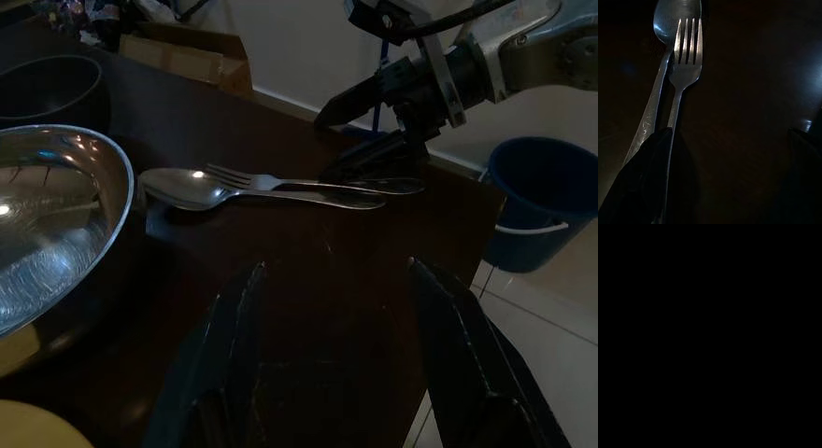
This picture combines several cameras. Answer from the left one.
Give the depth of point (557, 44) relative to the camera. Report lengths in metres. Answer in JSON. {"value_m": 0.222}
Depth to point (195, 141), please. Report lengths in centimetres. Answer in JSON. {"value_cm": 34.7}
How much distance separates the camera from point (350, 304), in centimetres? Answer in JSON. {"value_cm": 23.3}
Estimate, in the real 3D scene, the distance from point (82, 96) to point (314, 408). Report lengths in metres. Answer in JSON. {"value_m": 0.281}
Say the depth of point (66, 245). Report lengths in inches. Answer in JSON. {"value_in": 9.1}
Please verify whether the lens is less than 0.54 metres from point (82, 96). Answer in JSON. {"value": true}
